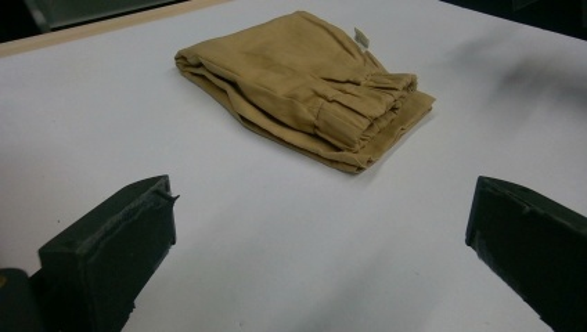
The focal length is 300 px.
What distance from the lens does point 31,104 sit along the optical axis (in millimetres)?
269

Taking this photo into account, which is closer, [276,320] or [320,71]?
[276,320]

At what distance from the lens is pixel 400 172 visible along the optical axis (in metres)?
0.23

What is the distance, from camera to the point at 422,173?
9.25 inches

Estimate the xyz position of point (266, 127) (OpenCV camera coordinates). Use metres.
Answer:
(-0.022, -0.031, 0.244)

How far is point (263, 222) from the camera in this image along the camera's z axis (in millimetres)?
197

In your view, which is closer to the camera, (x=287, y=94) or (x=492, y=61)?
(x=287, y=94)

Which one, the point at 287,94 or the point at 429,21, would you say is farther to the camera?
the point at 429,21

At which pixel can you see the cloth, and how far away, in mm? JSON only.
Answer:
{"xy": [309, 86], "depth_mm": 240}

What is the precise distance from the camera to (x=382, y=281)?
0.17 meters

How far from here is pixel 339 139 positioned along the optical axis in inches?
8.94

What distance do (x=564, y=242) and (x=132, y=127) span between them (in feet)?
0.91

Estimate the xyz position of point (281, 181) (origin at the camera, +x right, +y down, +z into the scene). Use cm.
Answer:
(-0.9, 1.2, 22.2)

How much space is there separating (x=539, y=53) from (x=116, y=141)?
0.52 meters

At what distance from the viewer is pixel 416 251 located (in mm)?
188

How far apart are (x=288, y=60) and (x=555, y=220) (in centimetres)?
27.0

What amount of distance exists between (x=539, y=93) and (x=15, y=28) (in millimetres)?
1818

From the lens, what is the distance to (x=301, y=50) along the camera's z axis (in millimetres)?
337
